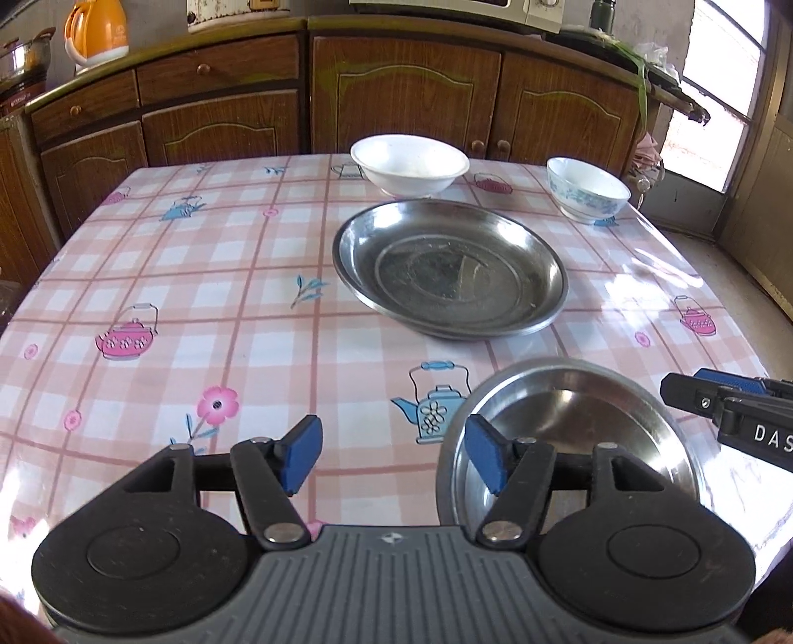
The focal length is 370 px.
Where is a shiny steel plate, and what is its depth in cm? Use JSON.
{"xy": [450, 269], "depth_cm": 34.1}
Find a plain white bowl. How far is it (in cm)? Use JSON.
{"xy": [403, 164], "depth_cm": 48.0}
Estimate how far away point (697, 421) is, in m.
0.238
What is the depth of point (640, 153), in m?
0.809
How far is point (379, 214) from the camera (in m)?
0.364
